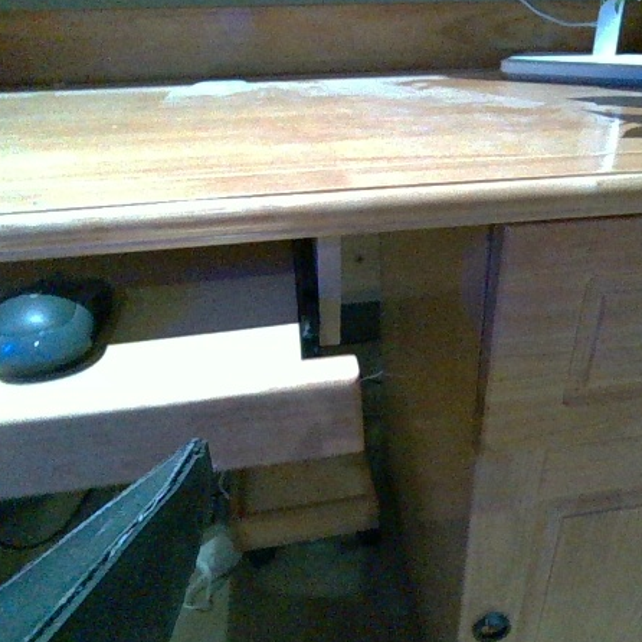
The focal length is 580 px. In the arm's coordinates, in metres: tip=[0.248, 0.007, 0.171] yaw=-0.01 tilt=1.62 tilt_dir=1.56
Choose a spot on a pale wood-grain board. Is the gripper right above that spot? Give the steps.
Pale wood-grain board: pixel (45, 174)
Where the gripper would land: (437, 549)
Error right in the picture ≈ -0.217 m
Error up in the picture ≈ 0.265 m
Picture right, in the arm's axes = (cos(yaw), sin(yaw)) = (cos(-0.01), sin(-0.01)) = (1.000, -0.010)
Picture up, in the arm's axes = (-sin(yaw), cos(yaw)) = (0.010, 1.000)
Move = error right * picture right + error up * picture up = -0.217 * (1.000, -0.010) + 0.265 * (0.010, 1.000) = (-0.214, 0.267) m
New position = tip + move = (0.248, 0.007) + (-0.214, 0.267) = (0.034, 0.274) m
Length of the move = sqrt((-0.214)^2 + 0.267^2) = 0.342 m
Lined up (within 0.02 m)? 0.342 >= 0.02, so no
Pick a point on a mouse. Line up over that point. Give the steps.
Mouse: pixel (42, 330)
Where the gripper would land: (437, 549)
Error right in the picture ≈ -0.194 m
Error up in the picture ≈ 0.184 m
Picture right, in the arm's axes = (cos(yaw), sin(yaw)) = (cos(-0.01), sin(-0.01)) = (1.000, -0.010)
Picture up, in the arm's axes = (-sin(yaw), cos(yaw)) = (0.010, 1.000)
Move = error right * picture right + error up * picture up = -0.194 * (1.000, -0.010) + 0.184 * (0.010, 1.000) = (-0.192, 0.186) m
New position = tip + move = (0.248, 0.007) + (-0.192, 0.186) = (0.056, 0.193) m
Length of the move = sqrt((-0.192)^2 + 0.186^2) = 0.267 m
Lined up to begin with (within 0.02 m)? 0.267 >= 0.02, so no
